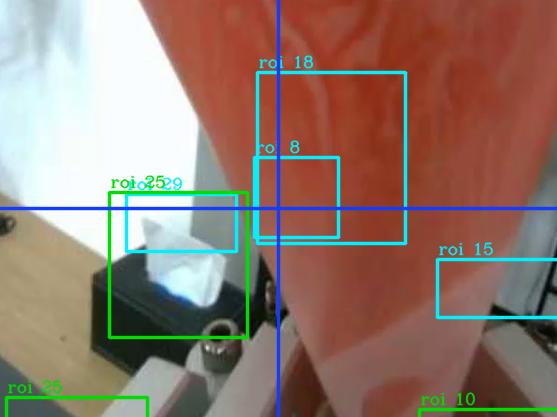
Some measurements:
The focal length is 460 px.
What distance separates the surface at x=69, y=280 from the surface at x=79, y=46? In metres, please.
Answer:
0.300
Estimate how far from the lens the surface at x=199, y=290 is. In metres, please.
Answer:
0.628
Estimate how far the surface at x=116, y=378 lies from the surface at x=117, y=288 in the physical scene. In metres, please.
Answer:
0.094
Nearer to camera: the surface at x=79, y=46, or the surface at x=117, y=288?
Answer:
surface at x=117, y=288
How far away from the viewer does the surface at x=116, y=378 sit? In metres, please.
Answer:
0.644
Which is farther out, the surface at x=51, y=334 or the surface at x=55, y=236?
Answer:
surface at x=55, y=236
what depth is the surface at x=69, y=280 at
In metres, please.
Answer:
0.795
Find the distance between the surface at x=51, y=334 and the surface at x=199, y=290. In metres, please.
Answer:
0.238
